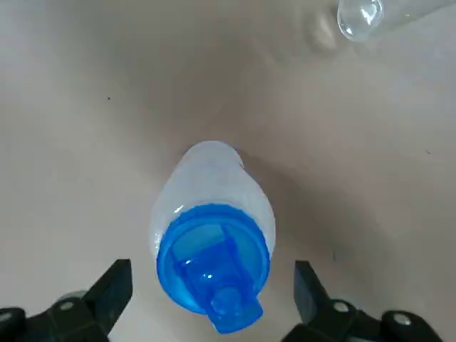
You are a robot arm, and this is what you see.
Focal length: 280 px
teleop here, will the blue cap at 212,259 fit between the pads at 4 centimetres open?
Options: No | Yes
No
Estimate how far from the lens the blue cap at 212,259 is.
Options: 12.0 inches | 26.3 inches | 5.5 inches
5.5 inches
